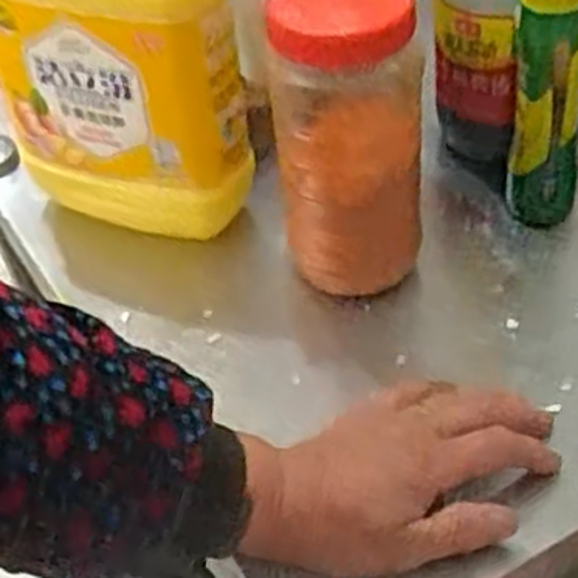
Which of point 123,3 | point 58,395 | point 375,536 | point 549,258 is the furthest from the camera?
point 549,258

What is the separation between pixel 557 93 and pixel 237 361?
0.230 metres

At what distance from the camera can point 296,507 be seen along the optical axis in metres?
0.419

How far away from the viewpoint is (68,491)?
13.65 inches

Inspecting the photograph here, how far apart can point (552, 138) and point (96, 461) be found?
34.7 centimetres

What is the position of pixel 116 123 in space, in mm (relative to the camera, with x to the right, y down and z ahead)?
(-97, -91, 578)

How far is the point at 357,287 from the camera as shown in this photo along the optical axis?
0.568 m

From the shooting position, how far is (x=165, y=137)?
0.570 m

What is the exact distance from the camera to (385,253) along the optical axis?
55.2 centimetres

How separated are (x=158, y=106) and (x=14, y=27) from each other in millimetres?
90

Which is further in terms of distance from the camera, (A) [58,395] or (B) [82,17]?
(B) [82,17]

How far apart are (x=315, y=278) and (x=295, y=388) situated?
0.234ft

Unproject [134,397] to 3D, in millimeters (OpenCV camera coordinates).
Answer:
(-59, 42, 372)

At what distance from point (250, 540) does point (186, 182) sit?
0.241 metres

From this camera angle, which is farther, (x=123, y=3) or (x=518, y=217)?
(x=518, y=217)

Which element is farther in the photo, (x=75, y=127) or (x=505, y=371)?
(x=75, y=127)

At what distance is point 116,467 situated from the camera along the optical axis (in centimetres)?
35.4

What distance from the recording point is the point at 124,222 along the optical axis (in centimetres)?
64.4

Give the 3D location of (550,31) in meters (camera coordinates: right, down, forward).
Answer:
(0.140, -0.135, 0.541)

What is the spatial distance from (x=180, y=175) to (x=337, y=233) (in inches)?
4.06

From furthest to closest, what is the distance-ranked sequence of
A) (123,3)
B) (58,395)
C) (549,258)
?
(549,258) → (123,3) → (58,395)

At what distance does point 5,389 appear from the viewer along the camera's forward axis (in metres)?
0.333

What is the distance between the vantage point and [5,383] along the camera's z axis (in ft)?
1.096
